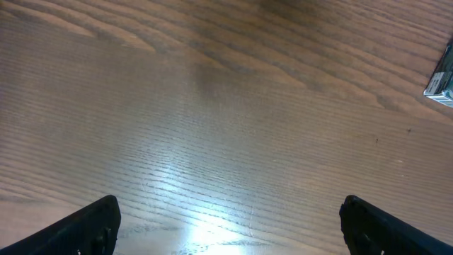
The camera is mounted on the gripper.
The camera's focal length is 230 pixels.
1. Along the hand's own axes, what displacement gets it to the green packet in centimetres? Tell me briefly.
Head 22.2 cm right, 0.4 cm up and 16.2 cm forward.
